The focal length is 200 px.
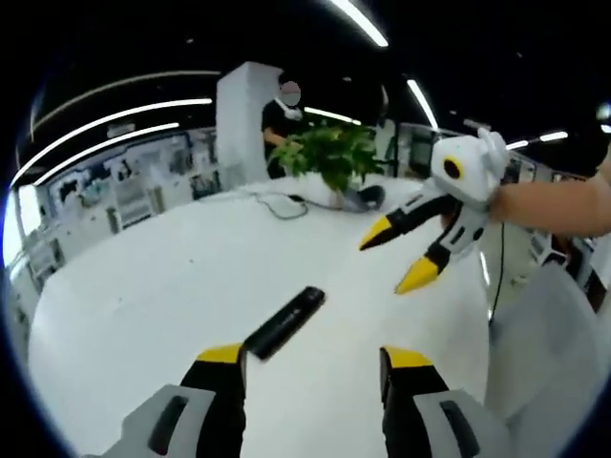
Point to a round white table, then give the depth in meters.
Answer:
(143, 286), 0.315 meters

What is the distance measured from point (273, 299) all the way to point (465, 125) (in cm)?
486.8

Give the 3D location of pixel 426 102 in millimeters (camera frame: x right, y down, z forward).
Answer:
(2298, -3001, 2946)

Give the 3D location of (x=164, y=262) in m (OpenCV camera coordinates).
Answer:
(-0.378, 0.041, 0.402)

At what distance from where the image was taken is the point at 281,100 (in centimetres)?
118.6

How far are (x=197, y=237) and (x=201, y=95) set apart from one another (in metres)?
4.11

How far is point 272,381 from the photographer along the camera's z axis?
194 millimetres

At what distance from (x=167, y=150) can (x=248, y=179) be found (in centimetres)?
160.8

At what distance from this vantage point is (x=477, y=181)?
144 mm

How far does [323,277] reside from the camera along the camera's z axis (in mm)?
375

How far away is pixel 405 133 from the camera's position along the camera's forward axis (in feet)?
11.38

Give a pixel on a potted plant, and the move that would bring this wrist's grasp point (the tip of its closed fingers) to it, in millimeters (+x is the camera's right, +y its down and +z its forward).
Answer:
[329, 157], offset (47, -332, 475)

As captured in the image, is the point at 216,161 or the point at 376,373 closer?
the point at 376,373

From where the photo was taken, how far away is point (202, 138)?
2778mm

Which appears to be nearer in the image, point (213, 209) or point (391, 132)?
point (213, 209)

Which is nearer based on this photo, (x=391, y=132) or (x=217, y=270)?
(x=217, y=270)

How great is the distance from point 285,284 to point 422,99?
465.4cm

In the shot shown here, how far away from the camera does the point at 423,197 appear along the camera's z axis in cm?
21.4

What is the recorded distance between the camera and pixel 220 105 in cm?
255.9
